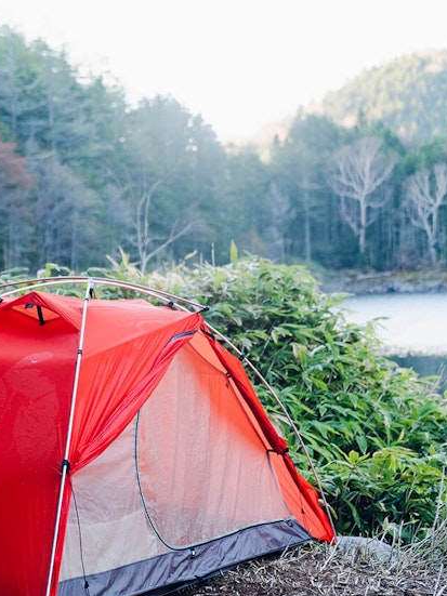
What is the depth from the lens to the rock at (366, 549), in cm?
420.3
